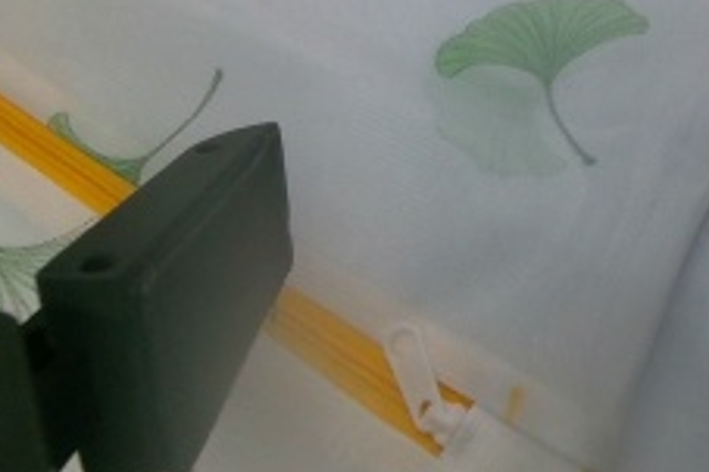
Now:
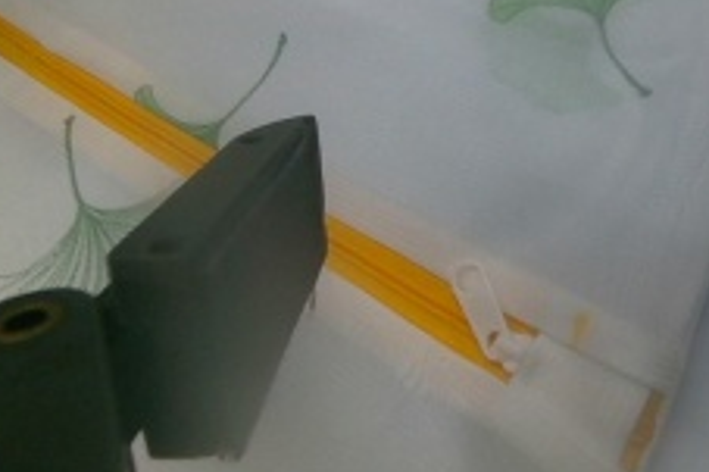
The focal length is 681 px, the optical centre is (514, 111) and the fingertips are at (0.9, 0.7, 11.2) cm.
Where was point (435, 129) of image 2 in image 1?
[376, 184]
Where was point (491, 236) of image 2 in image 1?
[429, 300]
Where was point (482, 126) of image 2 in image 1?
[424, 184]
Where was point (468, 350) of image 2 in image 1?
[398, 420]
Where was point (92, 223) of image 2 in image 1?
out of view
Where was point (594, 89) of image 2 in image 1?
[539, 153]
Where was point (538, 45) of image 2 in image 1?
[484, 104]
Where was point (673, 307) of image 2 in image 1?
[608, 386]
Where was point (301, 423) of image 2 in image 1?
out of view
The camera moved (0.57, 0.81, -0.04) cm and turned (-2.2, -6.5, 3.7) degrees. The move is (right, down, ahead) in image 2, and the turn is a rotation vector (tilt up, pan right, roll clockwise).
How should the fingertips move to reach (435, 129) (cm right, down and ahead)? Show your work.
Same point in image 1: (376, 184)
Lens distortion: small
Corrected for the turn = (376, 184) rotated by (2.2, 6.5, -3.7) degrees = (459, 163)
Shift in y = 163 - 129 = 34 px
Pixels from centre = 163 - 111 = 52 px
Depth = (focal length * move down - pixels from centre * move ahead) / shift = (681 * 0.81 - 52 * (-0.04)) / 34 = (551.61 - (-2.08)) / 34 = 553.69 / 34 = 16.3 cm
Right of the camera = (x - centre x) * depth / focal length = (435 - 514) * 16.3 / 681 = -1.9 cm
Down from the camera = (y - centre y) * depth / focal length = (129 - 111) * 16.3 / 681 = 0.4 cm
From the fingertips = (right, down, depth) - fingertips = (-1.9, 0.4, 16.3) - (0.9, 0.7, 11.2) = (-2.8, -0.3, 5.1) cm
Between the fingers? no
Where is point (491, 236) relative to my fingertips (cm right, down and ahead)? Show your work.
Same point in image 1: (429, 300)
Lens distortion: small
Corrected for the turn = (429, 300) rotated by (2.2, 6.5, -3.7) degrees = (518, 273)
Shift in y = 273 - 236 = 37 px
Pixels from centre = 273 - 111 = 162 px
Depth = (focal length * move down - pixels from centre * move ahead) / shift = (681 * 0.81 - 162 * (-0.04)) / 37 = (551.61 - (-6.48)) / 37 = 558.09 / 37 = 15.1 cm
Right of the camera = (x - centre x) * depth / focal length = (491 - 514) * 15.1 / 681 = -0.5 cm
Down from the camera = (y - centre y) * depth / focal length = (236 - 111) * 15.1 / 681 = 2.8 cm
From the fingertips = (right, down, depth) - fingertips = (-0.5, 2.8, 15.1) - (0.9, 0.7, 11.2) = (-1.4, 2.1, 3.9) cm
Between the fingers? no
